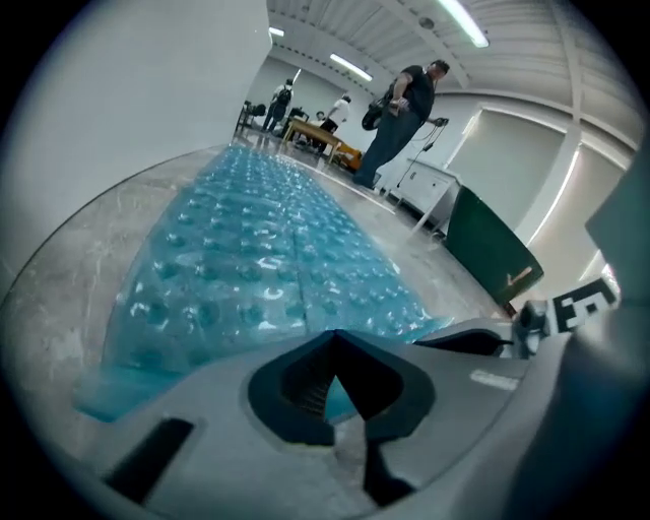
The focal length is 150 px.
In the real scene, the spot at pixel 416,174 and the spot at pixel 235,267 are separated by 264.2 cm, point to point.
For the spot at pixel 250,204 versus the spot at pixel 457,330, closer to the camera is the spot at pixel 457,330.
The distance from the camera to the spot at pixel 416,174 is 197.6 cm.
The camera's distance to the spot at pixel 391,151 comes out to 137.0 cm.
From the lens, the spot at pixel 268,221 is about 24.2 cm away.
